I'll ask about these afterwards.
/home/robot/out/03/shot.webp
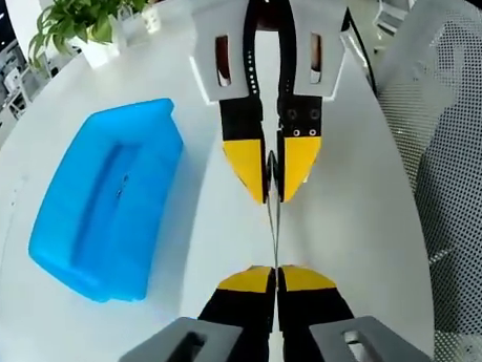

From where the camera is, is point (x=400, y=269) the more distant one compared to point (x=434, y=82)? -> no
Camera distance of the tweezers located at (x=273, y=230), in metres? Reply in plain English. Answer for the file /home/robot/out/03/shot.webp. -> Somewhere near 0.154 metres.
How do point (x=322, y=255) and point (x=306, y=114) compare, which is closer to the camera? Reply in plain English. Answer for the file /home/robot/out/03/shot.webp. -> It looks like point (x=306, y=114) is nearer.
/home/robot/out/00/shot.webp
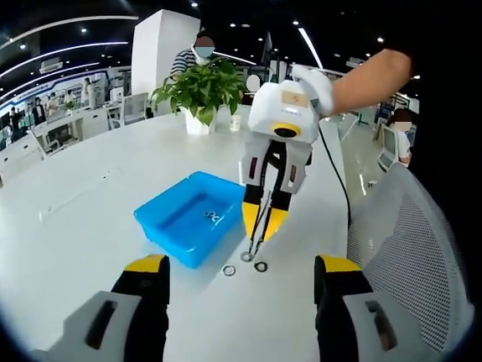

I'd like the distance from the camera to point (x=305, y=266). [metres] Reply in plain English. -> The depth is 0.236 metres.
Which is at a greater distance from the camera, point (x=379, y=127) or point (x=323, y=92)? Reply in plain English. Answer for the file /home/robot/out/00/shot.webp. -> Point (x=379, y=127), I'd say.
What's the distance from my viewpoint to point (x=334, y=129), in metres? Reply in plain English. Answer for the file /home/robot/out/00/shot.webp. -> 1.102 metres from the camera.
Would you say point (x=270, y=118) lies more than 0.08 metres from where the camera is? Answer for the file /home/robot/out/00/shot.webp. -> yes
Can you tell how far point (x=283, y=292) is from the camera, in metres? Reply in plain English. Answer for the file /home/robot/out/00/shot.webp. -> Approximately 0.199 metres.
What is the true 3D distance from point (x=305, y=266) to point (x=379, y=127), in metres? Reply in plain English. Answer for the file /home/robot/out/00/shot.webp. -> I'd say 5.581 metres.
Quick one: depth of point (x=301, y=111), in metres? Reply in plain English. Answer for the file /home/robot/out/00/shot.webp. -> It's roughly 0.143 metres from the lens.
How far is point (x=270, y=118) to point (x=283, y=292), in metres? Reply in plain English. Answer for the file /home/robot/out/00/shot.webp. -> Around 0.215 metres.
